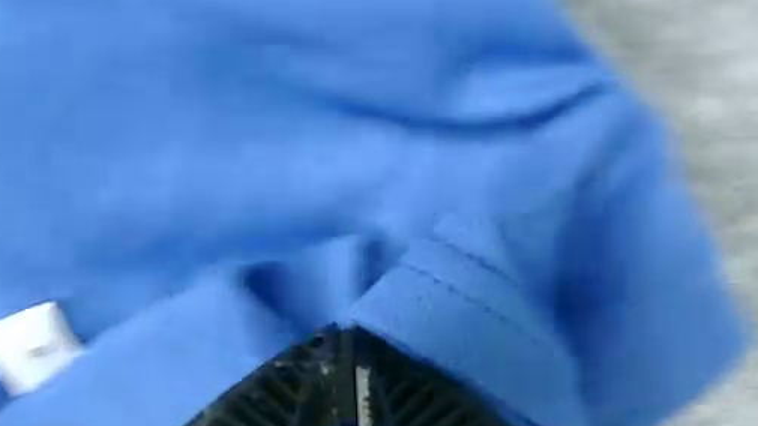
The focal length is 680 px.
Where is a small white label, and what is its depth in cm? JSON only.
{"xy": [27, 345], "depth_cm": 15.0}
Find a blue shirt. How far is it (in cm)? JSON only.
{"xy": [306, 126], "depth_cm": 13.7}
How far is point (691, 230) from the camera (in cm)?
14.1
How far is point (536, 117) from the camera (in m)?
0.134
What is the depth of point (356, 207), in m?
0.142
